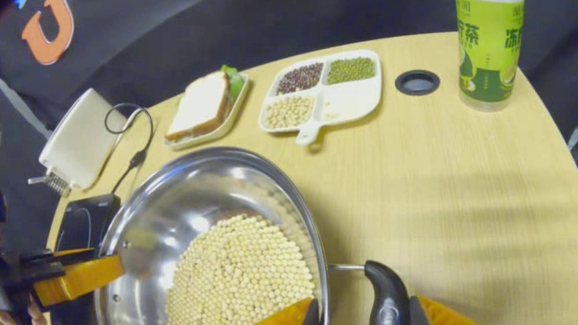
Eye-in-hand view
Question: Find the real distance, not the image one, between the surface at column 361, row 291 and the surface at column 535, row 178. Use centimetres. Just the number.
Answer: 18.8

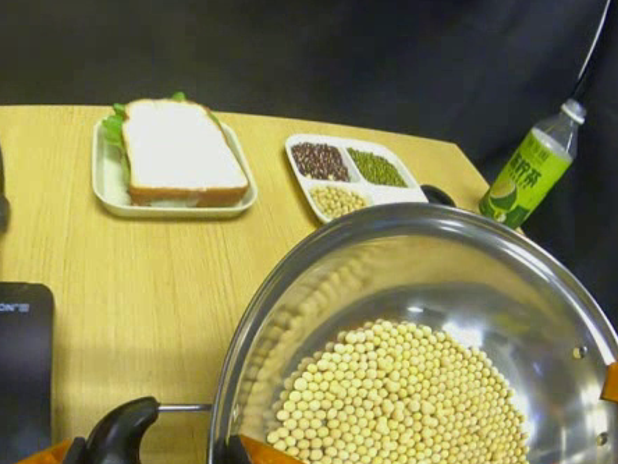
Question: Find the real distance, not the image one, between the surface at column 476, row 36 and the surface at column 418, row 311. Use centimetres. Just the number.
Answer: 54.0

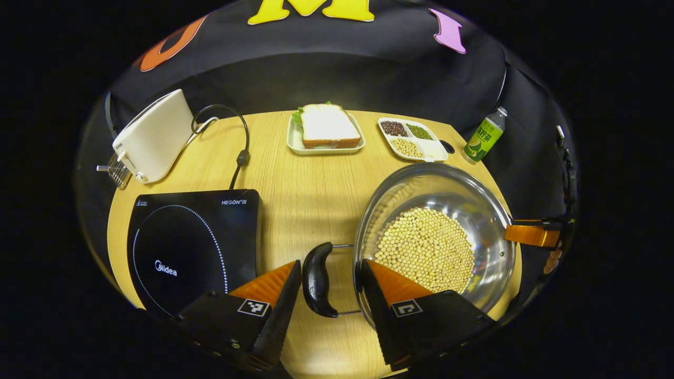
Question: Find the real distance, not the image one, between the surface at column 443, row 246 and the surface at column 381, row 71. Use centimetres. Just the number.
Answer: 50.8

